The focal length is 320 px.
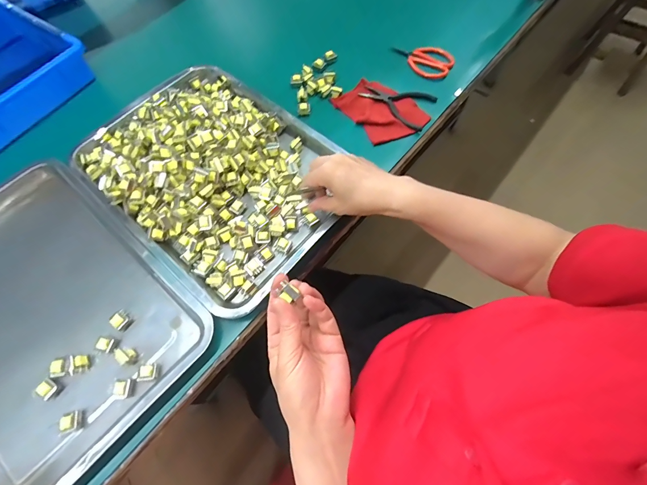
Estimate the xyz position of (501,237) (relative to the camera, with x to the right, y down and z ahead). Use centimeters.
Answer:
(19.0, -0.6, 34.2)

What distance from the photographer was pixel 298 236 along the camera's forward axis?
0.451 metres

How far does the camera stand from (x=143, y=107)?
48.5cm

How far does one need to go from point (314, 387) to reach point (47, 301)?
376 mm

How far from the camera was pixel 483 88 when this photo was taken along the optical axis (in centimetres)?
150.6

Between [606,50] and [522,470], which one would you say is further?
[606,50]

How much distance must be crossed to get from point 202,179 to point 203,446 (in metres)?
0.876

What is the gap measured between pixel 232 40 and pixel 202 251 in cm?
115.2

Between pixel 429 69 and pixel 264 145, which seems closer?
pixel 264 145

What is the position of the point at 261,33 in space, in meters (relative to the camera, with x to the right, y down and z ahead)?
(-0.234, -0.786, 1.206)

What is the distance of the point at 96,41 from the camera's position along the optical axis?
72.2cm

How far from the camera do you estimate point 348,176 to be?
353mm

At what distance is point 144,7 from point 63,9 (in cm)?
56.9

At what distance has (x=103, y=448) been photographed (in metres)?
0.324

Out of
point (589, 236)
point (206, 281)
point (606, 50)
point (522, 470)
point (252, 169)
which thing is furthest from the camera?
point (606, 50)

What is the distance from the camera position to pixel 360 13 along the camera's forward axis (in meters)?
1.020

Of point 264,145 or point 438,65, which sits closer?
point 264,145

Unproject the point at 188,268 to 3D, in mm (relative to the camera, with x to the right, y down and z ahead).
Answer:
(-172, 34, 409)

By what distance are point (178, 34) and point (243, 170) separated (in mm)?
1080

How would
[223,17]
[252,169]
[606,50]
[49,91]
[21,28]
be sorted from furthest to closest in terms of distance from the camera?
1. [606,50]
2. [223,17]
3. [21,28]
4. [49,91]
5. [252,169]

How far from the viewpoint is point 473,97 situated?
1472 mm

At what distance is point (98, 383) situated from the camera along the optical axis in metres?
0.372

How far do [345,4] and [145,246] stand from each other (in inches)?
40.35
